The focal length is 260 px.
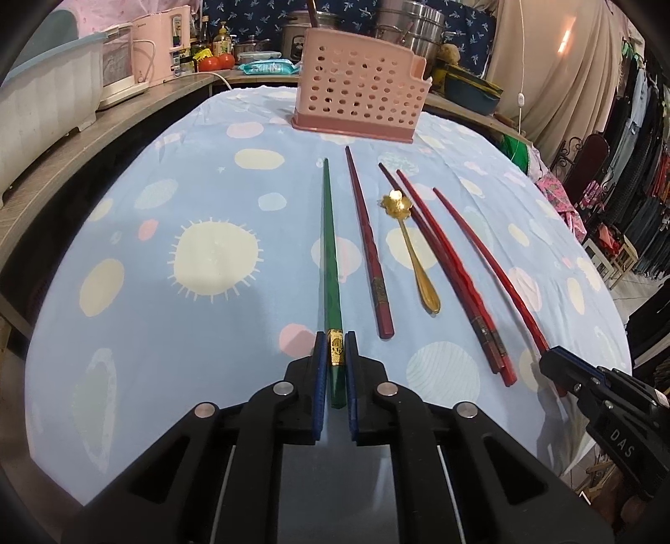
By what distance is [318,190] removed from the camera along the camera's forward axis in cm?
21.9

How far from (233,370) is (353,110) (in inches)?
12.91

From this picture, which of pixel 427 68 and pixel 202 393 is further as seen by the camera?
pixel 427 68

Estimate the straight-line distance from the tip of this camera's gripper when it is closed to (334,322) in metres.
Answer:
0.009

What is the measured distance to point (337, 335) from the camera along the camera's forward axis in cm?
12.9

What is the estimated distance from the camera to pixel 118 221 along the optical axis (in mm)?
161

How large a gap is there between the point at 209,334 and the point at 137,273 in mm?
74

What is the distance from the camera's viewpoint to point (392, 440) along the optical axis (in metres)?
0.06

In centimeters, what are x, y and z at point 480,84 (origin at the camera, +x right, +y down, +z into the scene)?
(50.2, -64.7, 60.5)

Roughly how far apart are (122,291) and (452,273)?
23.2 centimetres

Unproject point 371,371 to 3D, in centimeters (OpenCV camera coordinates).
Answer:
(1.3, 3.7, 9.1)

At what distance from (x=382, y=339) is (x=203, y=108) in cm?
47.2

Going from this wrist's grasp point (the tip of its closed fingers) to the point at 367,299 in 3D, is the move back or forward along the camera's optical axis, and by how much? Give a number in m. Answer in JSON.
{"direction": "forward", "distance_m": 0.024}

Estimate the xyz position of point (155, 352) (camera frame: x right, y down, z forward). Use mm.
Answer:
(-97, 43, 109)

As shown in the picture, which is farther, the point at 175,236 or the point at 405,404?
the point at 175,236

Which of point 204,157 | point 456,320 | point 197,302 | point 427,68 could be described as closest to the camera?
point 197,302

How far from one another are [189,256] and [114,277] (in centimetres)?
6.2

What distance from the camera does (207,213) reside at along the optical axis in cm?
18.0

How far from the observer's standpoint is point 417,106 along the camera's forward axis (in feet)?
1.02

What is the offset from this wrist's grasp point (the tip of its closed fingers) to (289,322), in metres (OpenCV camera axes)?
(-0.025, -0.007, 0.007)

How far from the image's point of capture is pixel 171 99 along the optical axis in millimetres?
325

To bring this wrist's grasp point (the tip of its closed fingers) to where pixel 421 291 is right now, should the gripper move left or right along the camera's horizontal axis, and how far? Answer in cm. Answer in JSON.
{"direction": "right", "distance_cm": 5.7}

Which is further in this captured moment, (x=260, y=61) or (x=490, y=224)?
(x=260, y=61)

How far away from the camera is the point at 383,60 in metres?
0.24

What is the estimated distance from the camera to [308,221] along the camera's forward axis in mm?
191

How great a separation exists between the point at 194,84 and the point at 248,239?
50.2cm

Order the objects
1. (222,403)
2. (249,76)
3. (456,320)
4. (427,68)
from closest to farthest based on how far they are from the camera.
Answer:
(222,403)
(456,320)
(249,76)
(427,68)
